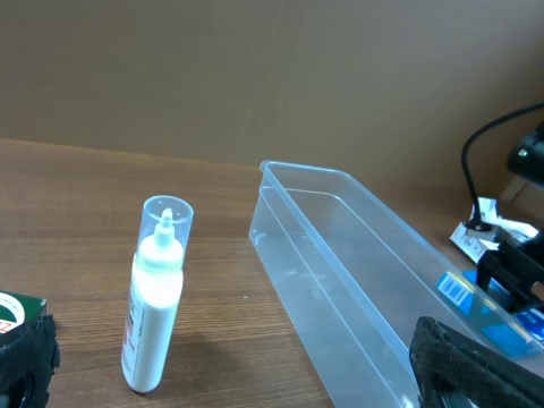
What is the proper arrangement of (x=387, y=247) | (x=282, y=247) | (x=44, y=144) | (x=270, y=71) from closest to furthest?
(x=282, y=247), (x=387, y=247), (x=44, y=144), (x=270, y=71)

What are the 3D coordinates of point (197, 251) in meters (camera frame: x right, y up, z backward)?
(-0.085, -0.054, -0.417)

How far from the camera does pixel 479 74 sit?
764mm

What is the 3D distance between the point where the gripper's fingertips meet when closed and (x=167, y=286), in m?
0.130

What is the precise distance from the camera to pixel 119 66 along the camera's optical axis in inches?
20.05

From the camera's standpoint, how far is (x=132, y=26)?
0.489 m

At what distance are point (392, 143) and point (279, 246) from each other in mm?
489

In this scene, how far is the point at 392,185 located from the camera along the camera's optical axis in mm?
837

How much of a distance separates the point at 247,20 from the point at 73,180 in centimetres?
34.0

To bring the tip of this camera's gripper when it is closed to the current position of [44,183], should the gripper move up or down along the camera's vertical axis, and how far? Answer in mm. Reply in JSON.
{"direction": "up", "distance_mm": 60}

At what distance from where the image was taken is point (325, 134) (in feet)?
2.329

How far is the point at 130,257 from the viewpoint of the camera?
1.213 ft

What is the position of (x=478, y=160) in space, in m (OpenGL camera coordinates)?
(0.484, 0.103, -0.911)

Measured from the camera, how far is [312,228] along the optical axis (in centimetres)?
33.4

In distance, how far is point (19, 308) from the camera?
0.249 metres

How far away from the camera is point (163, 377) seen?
0.882 feet

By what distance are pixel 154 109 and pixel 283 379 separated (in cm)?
43.6

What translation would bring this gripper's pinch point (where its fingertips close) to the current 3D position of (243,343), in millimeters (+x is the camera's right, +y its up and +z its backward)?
(-16, -89, -228)

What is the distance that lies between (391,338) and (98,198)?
0.367 meters

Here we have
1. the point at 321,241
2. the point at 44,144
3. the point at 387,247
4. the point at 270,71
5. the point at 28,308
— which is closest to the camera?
the point at 28,308

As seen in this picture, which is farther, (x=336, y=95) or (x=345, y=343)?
(x=336, y=95)

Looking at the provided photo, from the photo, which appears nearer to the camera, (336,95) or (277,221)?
(277,221)

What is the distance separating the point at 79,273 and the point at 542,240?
47.0cm

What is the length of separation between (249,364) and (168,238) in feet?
0.516

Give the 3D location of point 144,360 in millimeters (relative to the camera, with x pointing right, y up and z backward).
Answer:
(-84, -104, -235)

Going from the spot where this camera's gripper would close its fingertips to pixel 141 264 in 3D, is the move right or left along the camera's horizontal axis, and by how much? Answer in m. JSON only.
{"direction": "left", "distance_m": 0.066}

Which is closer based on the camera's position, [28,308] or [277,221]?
[28,308]
